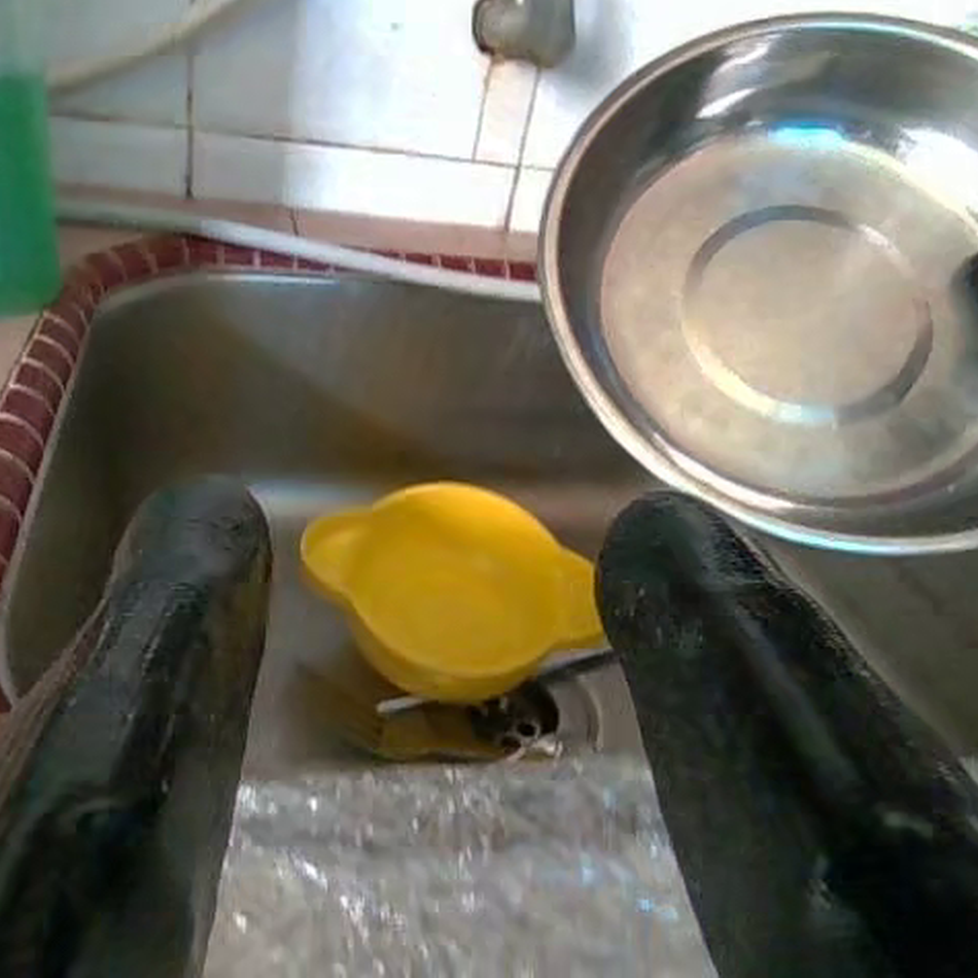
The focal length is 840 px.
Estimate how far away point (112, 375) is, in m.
0.364
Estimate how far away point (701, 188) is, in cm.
27.5
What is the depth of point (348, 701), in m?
0.385
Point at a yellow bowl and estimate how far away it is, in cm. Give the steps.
Position in the image: (458, 591)
Endpoints: (353, 625), (569, 551)
Apparent span = √((569 − 353)² + (625 − 551)²) = 228 px
Real span ≈ 10.9 cm
Depth = focal length × real span / apparent span = 840 × 10.9 / 228 = 40.2 cm
